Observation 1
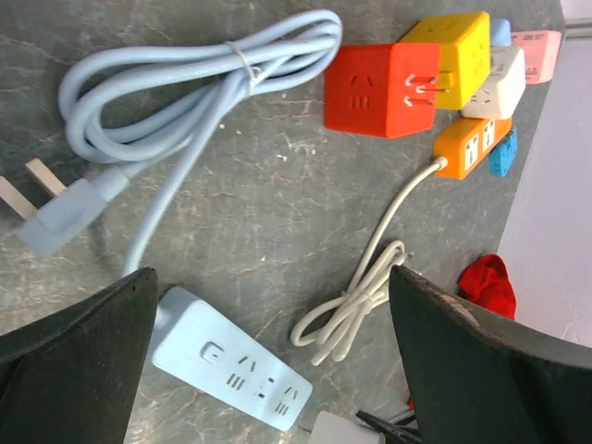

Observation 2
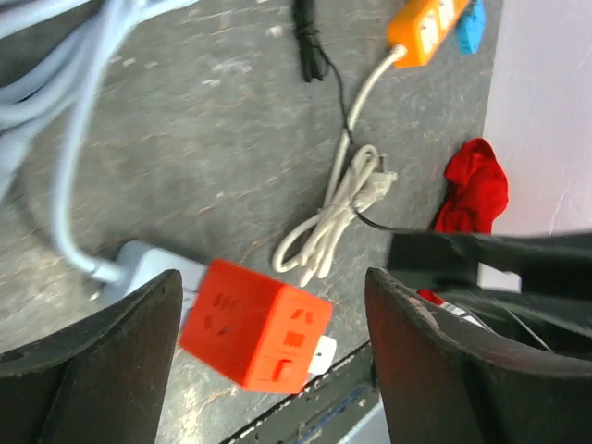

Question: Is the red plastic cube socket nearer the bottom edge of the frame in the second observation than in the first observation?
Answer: yes

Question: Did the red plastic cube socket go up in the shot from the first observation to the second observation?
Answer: no

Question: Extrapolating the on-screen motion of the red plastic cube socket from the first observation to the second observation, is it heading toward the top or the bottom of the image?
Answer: the bottom

